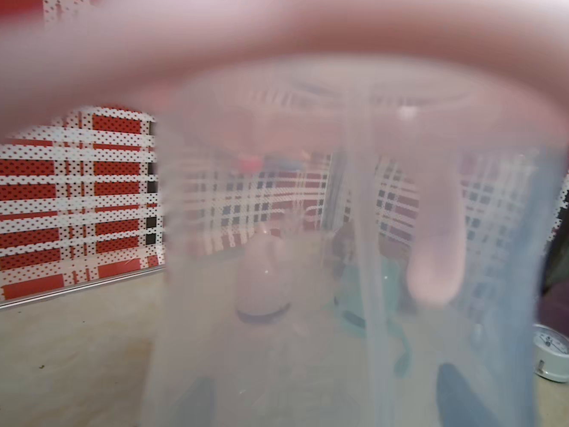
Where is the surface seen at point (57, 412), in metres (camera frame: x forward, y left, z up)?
(0.312, 0.219, -0.183)

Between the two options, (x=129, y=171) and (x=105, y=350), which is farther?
(x=129, y=171)

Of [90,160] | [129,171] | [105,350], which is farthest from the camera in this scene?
[129,171]

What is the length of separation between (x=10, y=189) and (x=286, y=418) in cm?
47.4

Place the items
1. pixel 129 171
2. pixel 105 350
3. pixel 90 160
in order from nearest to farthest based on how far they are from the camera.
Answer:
pixel 105 350
pixel 90 160
pixel 129 171

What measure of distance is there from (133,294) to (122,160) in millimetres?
212

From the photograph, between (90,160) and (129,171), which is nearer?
(90,160)

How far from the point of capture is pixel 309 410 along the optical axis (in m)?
0.072

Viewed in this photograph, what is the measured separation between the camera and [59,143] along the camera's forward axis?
47.7cm

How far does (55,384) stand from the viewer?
341mm

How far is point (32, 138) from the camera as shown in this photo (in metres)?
0.456

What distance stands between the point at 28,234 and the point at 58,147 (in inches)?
5.16

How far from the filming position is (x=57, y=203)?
0.501 metres

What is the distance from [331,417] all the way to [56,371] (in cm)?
31.0

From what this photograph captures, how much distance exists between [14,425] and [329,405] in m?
0.290

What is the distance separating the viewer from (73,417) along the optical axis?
0.308 metres

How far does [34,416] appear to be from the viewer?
30.8cm

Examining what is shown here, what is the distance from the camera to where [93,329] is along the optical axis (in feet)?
1.379

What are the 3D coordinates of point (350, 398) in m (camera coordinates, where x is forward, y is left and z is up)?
(0.262, -0.064, -0.163)

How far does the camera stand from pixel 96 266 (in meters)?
0.568

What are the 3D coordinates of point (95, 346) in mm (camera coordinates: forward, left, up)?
(394, 231, -156)

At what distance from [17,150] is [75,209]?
10.4 cm
